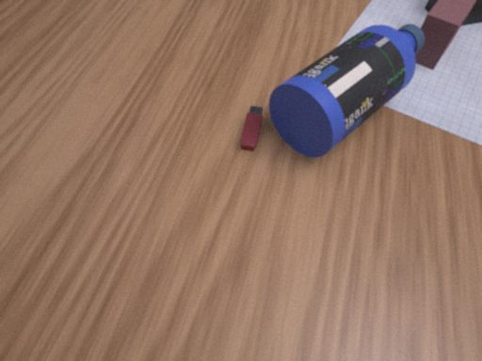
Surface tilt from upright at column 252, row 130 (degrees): 89 deg
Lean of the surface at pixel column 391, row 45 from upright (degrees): 72 deg
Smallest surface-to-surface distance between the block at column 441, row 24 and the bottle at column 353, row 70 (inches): 0.8 inches
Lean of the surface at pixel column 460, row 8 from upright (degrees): 90 deg
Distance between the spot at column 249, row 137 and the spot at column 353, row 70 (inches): 3.9 inches
